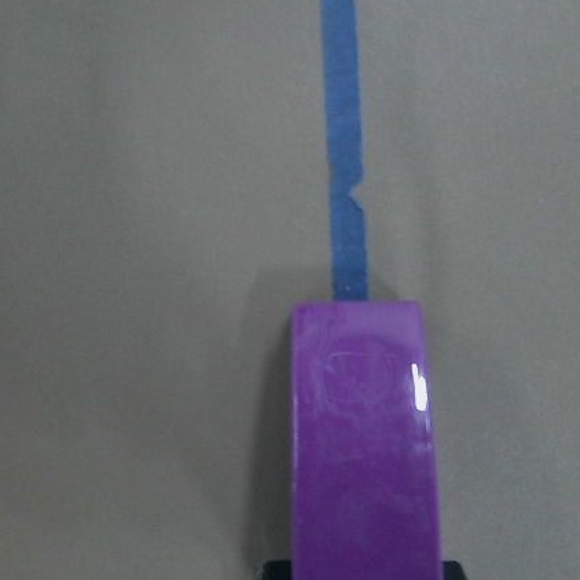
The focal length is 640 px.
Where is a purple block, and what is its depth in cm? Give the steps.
Pixel: (364, 466)
Opposite edges: (293, 440), (432, 440)
Apparent span = 432 − 293 = 139 px
Actual span ≈ 3.1 cm
Depth = focal length × actual span ÷ apparent span = 640 × 3.1 ÷ 139 = 14.3 cm
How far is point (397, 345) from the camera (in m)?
0.147
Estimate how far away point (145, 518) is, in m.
0.172
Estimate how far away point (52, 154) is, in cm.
17.4
